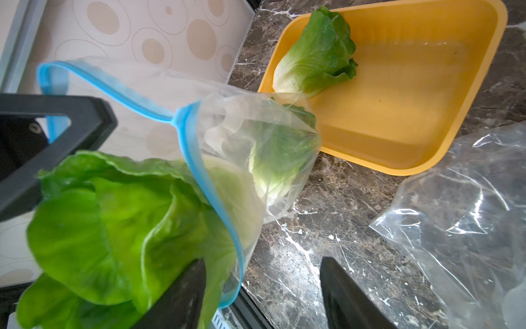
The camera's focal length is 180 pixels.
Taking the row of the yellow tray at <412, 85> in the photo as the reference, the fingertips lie below it.
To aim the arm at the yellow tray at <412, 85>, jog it 0.256 m to the right and 0.058 m up.
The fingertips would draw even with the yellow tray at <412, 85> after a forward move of 0.277 m.
